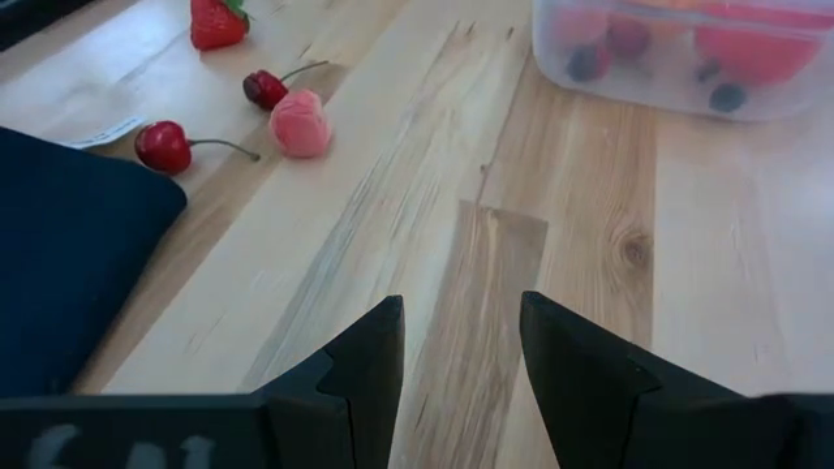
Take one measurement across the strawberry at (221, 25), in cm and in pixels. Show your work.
Physical size ≈ 3.5 cm
Edge pixels: (190, 25), (249, 25)
Apparent size = 249 - 190 = 59 px
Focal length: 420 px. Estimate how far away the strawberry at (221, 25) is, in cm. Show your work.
Depth = focal length · physical size / apparent size = 420 · 3.5 / 59 = 24.9 cm
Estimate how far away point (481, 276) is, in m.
0.165
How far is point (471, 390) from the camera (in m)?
0.138
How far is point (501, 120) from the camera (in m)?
0.225
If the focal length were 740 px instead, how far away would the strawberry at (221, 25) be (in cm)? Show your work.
Depth = focal length · physical size / apparent size = 740 · 3.5 / 59 = 43.9 cm
